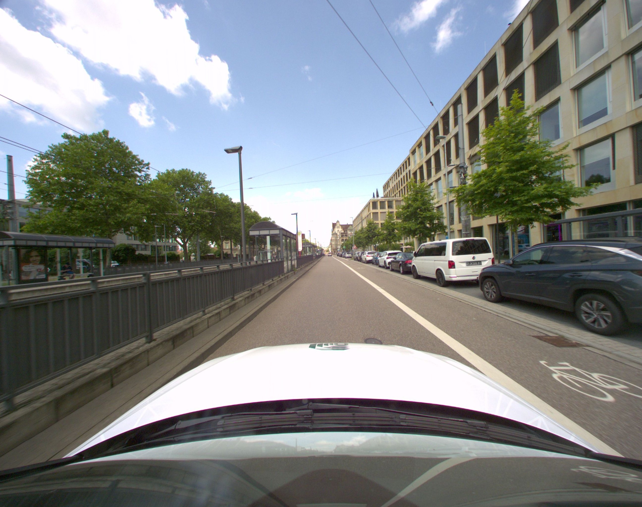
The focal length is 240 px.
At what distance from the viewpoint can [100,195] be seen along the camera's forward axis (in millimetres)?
24802

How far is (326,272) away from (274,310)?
12.5 m

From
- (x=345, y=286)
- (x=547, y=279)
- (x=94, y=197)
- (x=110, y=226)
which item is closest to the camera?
(x=547, y=279)

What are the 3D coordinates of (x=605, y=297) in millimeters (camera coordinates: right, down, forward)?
(4779, 769, 4102)

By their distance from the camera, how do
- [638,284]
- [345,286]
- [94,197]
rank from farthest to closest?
[94,197] → [345,286] → [638,284]

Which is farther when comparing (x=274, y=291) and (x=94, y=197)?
(x=94, y=197)

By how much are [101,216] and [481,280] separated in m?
34.7

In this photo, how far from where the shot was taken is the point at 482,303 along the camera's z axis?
22.4 feet

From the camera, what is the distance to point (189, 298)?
431 centimetres

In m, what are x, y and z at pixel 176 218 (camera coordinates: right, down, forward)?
(-22.93, -5.12, 36.96)

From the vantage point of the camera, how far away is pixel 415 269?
12.8 meters

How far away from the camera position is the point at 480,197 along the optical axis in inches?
469

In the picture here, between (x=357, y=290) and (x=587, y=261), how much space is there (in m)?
6.48

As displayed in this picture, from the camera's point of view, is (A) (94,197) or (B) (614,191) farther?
(A) (94,197)

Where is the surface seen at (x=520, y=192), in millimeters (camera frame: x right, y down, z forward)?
(9153, -2758, 11270)

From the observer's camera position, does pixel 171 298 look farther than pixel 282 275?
No

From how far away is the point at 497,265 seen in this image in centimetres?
677

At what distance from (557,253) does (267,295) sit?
300 inches

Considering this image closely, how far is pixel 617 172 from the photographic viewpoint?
12.8 m

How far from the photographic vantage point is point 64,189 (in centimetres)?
2419

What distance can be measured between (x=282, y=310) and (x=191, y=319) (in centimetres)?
263

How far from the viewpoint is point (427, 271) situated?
11.3 m

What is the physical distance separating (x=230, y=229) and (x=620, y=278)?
195 ft
